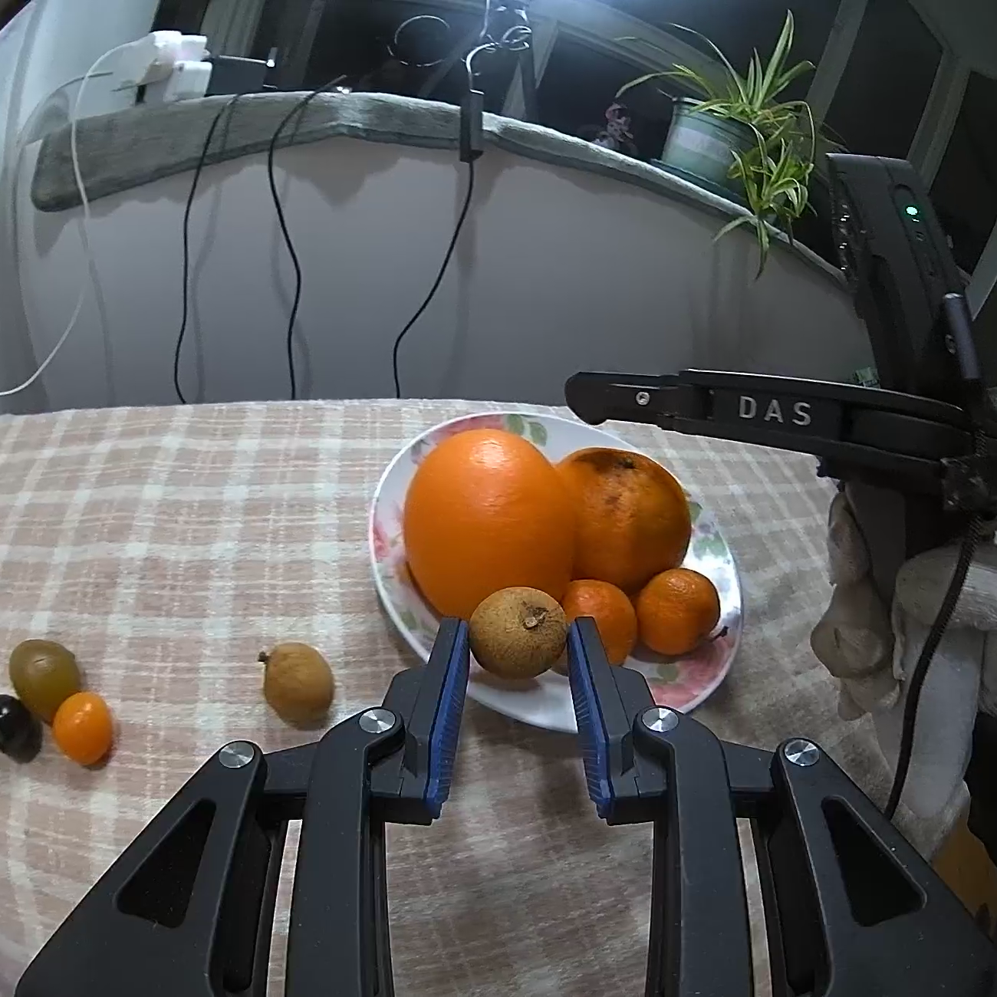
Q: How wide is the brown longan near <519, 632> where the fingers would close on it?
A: 2.5 cm.
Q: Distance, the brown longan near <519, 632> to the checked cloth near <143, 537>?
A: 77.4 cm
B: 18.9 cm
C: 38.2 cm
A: B
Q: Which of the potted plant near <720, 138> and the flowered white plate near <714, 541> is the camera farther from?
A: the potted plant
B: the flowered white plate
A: A
